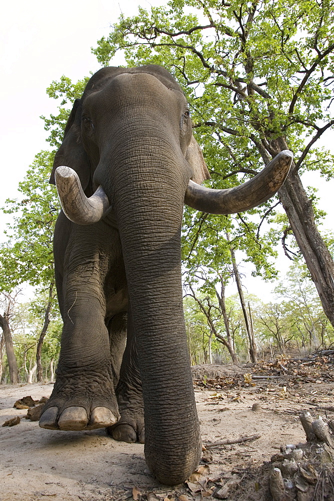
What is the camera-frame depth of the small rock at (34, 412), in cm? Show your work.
Edge pixels: (39, 403), (33, 421)
Actual size parallel to the image plane ≈ 25.7 cm
Size in the image = sqrt((39 - 33)^2 + (421 - 403)^2) = 19 px
Focal length ≈ 370 px
Depth = focal length * actual size / size in the image = 370 * 25.7 / 19 = 500.5 cm
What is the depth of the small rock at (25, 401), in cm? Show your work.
Edge pixels: (13, 407), (33, 399)
Actual size parallel to the image plane ≈ 37.5 cm
Size in the image = sqrt((33 - 13)^2 + (407 - 399)^2) = 22 px
Depth = focal length * actual size / size in the image = 370 * 37.5 / 22 = 630.7 cm
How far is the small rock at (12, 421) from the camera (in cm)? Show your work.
Edge pixels: (2, 426), (20, 418)
Actual size parallel to the image plane ≈ 24.7 cm
Size in the image = sqrt((20 - 2)^2 + (426 - 418)^2) = 20 px
Depth = focal length * actual size / size in the image = 370 * 24.7 / 20 = 456.9 cm
